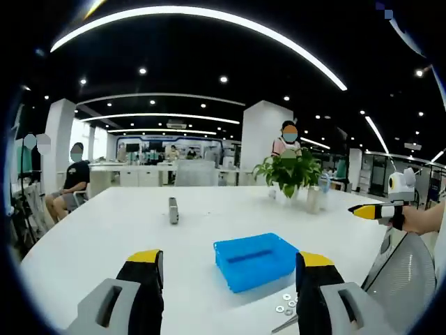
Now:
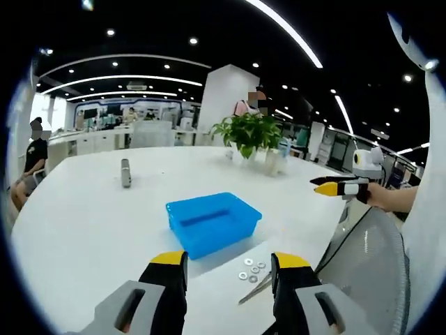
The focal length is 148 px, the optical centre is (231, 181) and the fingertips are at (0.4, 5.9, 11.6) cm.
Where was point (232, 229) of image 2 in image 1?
[274, 267]
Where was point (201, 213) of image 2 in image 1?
[246, 252]
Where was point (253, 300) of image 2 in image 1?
[286, 330]
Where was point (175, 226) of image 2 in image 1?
[221, 263]
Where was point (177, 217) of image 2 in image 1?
[223, 255]
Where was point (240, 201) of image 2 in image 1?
[283, 241]
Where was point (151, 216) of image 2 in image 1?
[198, 252]
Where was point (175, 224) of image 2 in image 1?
[221, 261]
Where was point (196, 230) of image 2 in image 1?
[241, 267]
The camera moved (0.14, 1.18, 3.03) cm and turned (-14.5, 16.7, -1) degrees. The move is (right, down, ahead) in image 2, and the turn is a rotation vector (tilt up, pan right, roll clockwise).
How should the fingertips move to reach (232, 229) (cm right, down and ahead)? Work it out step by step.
Match in image 1: (274, 267)
Lens distortion: too large to triangulate
Depth ≈ 24.4 cm
Right of the camera ≈ 0.2 cm
Down from the camera ≈ 8.2 cm
Offset = (right, down, depth) - fingertips = (0.2, 8.2, 24.4) - (0.4, 5.9, 11.6) = (-0.2, 2.3, 12.8) cm
If I closed now, would that point be between the fingertips? no
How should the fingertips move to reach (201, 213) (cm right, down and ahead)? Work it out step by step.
Match in image 1: (246, 252)
Lens distortion: small
Without the rotation = (246, 252) rotated by (14.5, -16.7, 1) degrees = (202, 210)
Shift in y = 210 - 213 = -3 px, too small to triangulate
Depth ≈ 32.9 cm
Right of the camera ≈ -6.9 cm
Down from the camera ≈ 7.3 cm
Offset = (right, down, depth) - fingertips = (-6.9, 7.3, 32.9) - (0.4, 5.9, 11.6) = (-7.3, 1.4, 21.3) cm
If I closed now, would that point be between the fingertips? no
